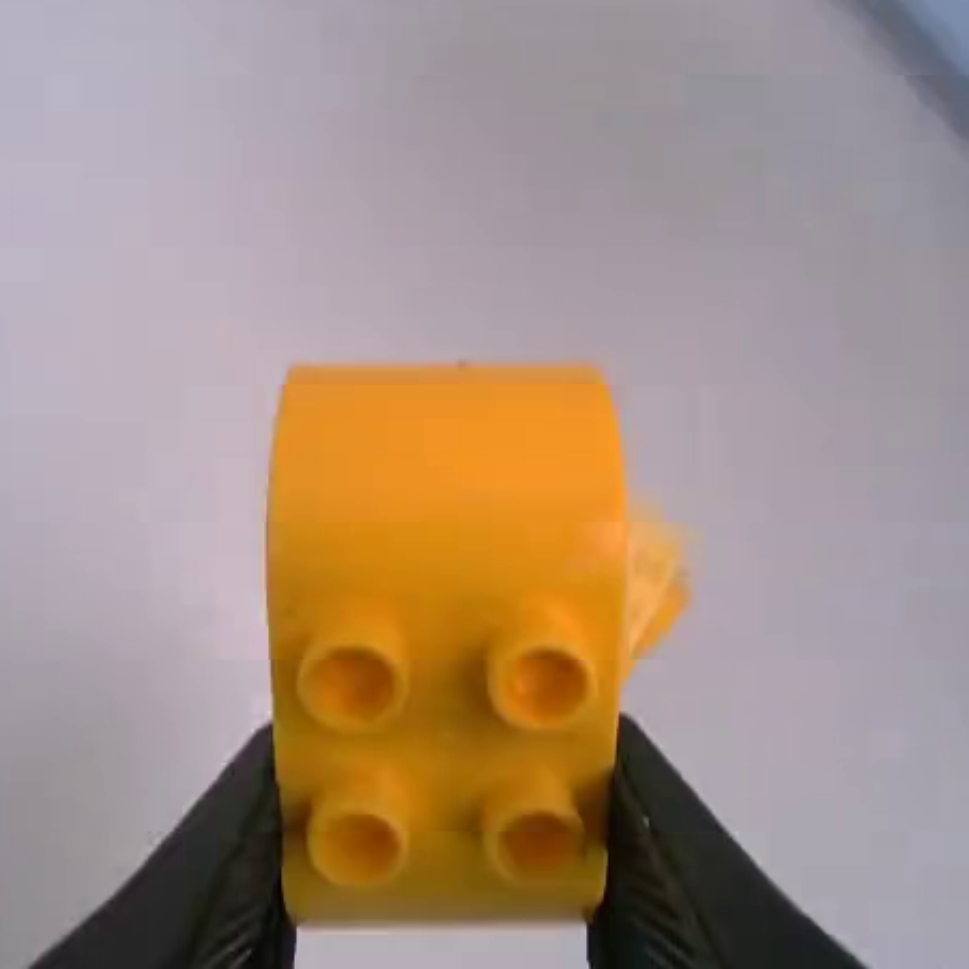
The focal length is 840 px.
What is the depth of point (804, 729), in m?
0.295
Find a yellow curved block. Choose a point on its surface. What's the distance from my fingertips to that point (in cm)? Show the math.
Where the fingertips would meet: at (445, 766), depth ≈ 9.5 cm
Yellow curved block: at (469, 587), depth ≈ 7.5 cm
Ahead = object depth − fingertip depth = 7.5 − 9.5 = -2.0 cm
Right of the fingertips ≈ 0.2 cm
Down from the fingertips ≈ -2.3 cm
Distance = √(ahead² + right² + down²) = √((-2.0)² + 0.2² + (-2.3)²) = 3.1 cm
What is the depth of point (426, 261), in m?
0.285
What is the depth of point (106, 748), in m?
0.211
